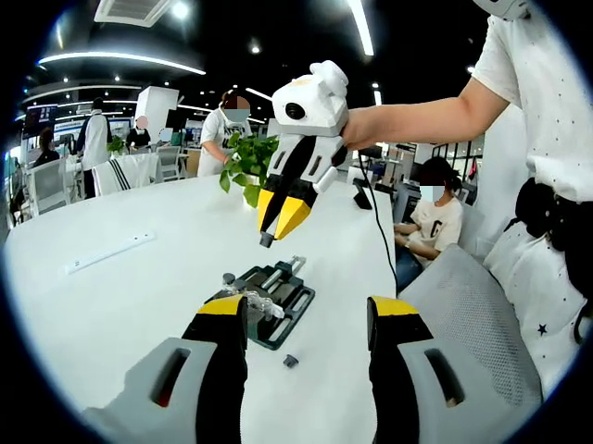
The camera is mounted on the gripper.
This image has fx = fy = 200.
In the real scene, the point at (269, 277) and the point at (283, 304) are separated by 7.0 centimetres, point to point.
Looking through the camera, the point at (268, 302) is about 24.4 centimetres away.
The photo places the point at (259, 374) at a depth of 17.7 centimetres.
The distance of the point at (259, 374) from the point at (449, 197) is about 115.1 centimetres.
The point at (422, 303) has a depth from the camera of 28.3 centimetres.
Along the camera's viewing axis, the point at (449, 197) is 86.5 centimetres out.
